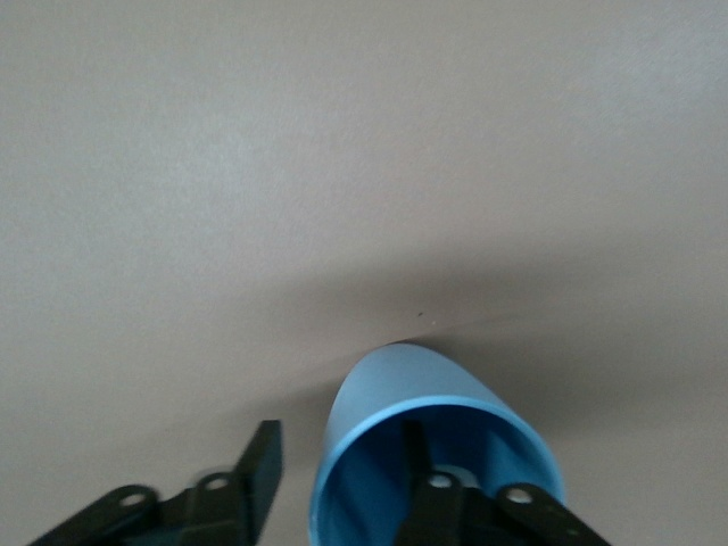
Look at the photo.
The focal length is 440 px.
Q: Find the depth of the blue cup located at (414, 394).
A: About 139 mm.
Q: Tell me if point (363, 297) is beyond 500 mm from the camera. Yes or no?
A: No.
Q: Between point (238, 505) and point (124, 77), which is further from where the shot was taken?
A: Point (124, 77).
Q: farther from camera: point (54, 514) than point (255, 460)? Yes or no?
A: Yes.
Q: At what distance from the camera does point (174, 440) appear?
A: About 224 mm.
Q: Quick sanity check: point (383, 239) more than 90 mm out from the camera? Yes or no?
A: Yes.
